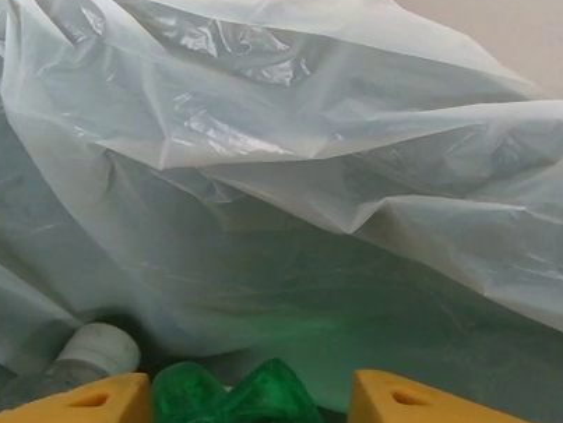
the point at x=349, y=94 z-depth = 91 millimeters
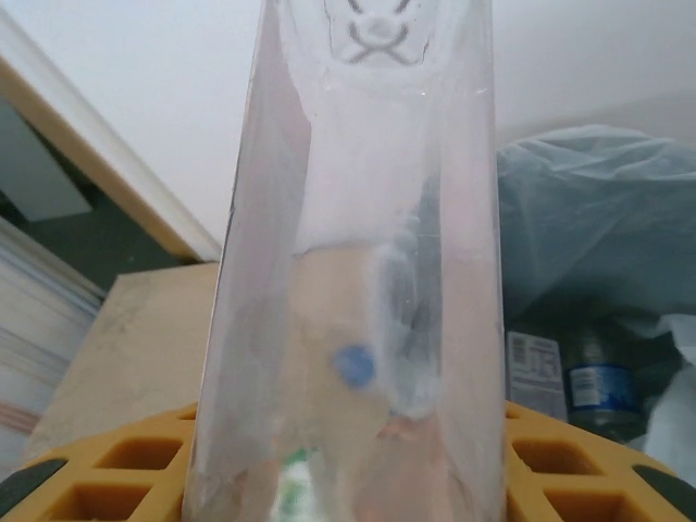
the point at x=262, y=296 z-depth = 72 millimeters
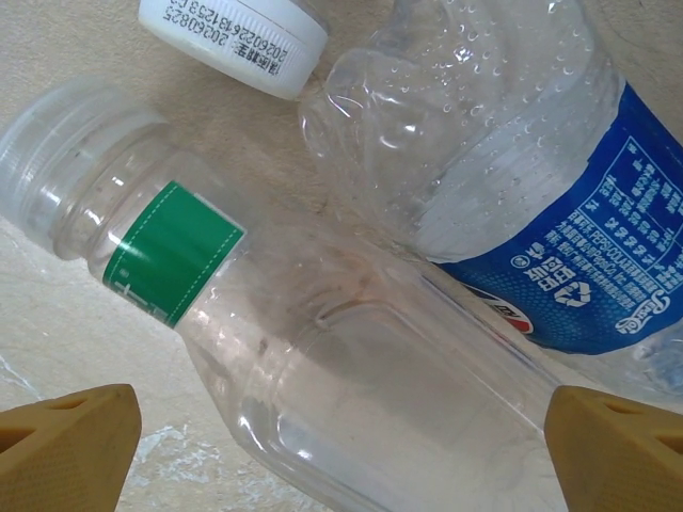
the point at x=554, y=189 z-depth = 77 millimeters
